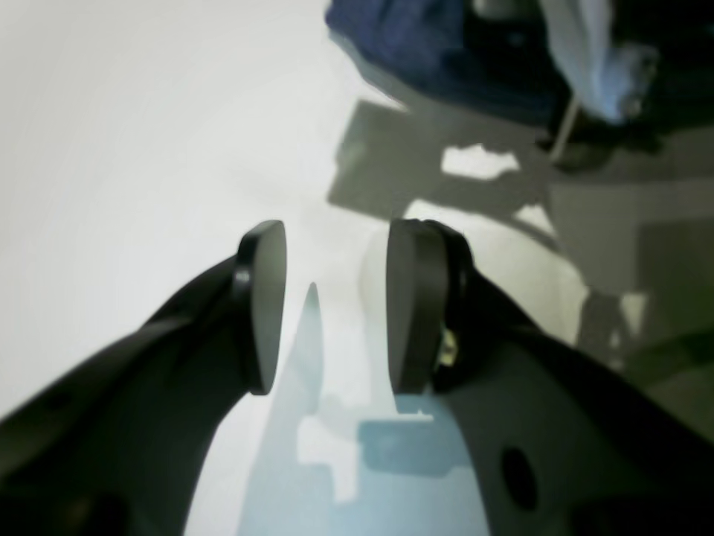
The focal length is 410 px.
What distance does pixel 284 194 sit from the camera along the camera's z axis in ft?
0.55

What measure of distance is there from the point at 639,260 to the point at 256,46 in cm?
17.9

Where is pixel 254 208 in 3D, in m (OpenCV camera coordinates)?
(-0.043, -0.025, 0.169)

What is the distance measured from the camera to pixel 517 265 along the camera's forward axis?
15.3cm

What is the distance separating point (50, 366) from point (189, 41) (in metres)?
0.16

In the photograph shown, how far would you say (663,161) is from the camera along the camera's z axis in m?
0.15

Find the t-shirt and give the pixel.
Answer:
(433,53)

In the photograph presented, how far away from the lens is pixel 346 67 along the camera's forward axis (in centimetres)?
17.2

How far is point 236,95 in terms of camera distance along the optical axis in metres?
0.18

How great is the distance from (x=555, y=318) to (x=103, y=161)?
204 mm

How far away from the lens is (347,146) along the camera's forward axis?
0.551ft

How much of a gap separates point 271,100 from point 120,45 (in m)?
0.09

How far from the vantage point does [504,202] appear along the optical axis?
0.16 m

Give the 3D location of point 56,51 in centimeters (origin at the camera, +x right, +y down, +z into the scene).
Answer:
(-14.8, -10.7, 19.6)

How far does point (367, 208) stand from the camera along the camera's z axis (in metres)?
0.16
